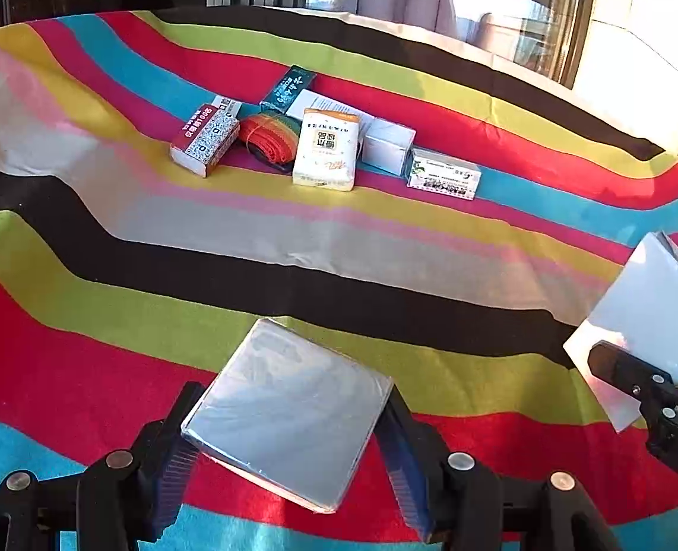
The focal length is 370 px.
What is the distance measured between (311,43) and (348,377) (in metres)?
0.43

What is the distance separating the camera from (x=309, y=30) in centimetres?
38.9

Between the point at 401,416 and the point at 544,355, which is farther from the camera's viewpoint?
the point at 544,355

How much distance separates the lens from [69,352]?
156mm

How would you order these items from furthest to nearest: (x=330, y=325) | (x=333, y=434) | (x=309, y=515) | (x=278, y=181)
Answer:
1. (x=278, y=181)
2. (x=330, y=325)
3. (x=309, y=515)
4. (x=333, y=434)

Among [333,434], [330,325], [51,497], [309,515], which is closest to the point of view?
[51,497]

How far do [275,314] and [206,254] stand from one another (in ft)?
0.23

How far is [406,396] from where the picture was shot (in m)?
0.18

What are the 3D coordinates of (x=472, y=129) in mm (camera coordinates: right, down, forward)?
(175, -185, 422)

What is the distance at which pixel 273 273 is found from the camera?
0.770 feet

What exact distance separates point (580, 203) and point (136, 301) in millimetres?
509

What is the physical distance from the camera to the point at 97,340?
16.8 centimetres

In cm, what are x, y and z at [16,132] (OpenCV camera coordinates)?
(-26.1, -12.5, 19.8)

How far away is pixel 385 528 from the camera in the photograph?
0.12m

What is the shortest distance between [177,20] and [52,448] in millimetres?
503

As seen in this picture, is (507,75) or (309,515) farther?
(507,75)

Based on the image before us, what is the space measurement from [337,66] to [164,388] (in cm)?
40.3

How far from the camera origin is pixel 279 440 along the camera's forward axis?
0.08 m

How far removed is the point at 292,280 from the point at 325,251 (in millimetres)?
40

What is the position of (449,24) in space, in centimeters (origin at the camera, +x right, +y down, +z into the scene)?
(23.5, -49.1, 57.5)

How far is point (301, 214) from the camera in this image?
0.954ft

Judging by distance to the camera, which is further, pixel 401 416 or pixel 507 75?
pixel 507 75

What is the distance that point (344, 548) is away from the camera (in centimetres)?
11.6
